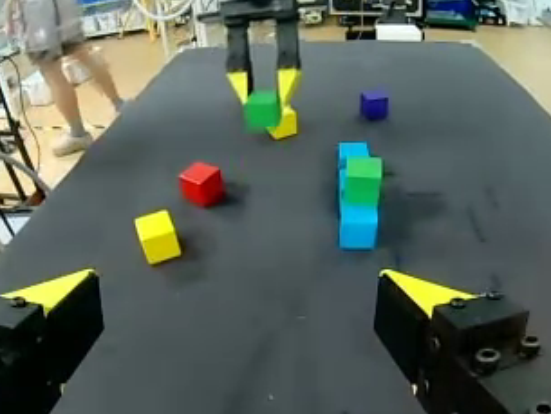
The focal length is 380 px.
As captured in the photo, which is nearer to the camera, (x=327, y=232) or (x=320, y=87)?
(x=327, y=232)

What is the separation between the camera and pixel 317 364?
244mm

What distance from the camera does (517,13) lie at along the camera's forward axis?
338.4 centimetres

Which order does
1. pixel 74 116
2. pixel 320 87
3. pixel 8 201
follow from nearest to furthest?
pixel 320 87 → pixel 8 201 → pixel 74 116

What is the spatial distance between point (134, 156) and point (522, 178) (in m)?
0.472

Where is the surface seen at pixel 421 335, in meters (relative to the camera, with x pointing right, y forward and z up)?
(0.034, 0.081, -0.031)

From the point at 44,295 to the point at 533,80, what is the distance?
3119 mm

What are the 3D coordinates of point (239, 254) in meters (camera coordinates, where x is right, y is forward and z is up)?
(-0.031, 0.328, -0.041)

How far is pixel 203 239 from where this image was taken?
0.343 metres

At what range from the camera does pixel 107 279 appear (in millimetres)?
307

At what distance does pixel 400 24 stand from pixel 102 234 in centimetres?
265.0

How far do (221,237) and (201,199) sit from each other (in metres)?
0.051

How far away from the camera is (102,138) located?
0.505 m

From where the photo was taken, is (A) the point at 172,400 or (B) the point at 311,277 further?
(B) the point at 311,277

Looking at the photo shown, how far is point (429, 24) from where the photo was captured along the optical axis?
3.383 meters

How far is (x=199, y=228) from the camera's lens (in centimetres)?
35.4

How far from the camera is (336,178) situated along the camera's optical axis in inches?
15.76

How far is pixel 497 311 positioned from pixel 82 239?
0.366 metres

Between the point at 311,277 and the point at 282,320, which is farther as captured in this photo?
the point at 311,277

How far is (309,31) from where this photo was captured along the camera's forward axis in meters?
3.463

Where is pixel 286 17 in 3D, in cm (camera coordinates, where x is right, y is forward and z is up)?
(1.2, 33.4, 18.1)

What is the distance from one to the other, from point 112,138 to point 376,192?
37.9cm

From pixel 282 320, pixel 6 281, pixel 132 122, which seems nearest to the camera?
pixel 282 320
